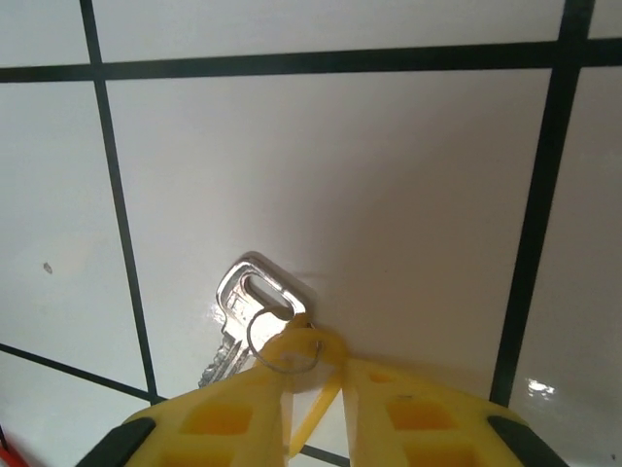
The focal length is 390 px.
depth order the point at (133,339) vs the point at (417,62) - farther ... the point at (133,339)
camera range to the point at (534,126) ... 6.5 cm
the point at (126,254) z distance from camera ... 11.0 cm
range to the point at (487,259) ... 7.4 cm
camera-to-point at (516,315) distance ... 7.5 cm
lens-to-point at (412,33) distance ... 6.7 cm
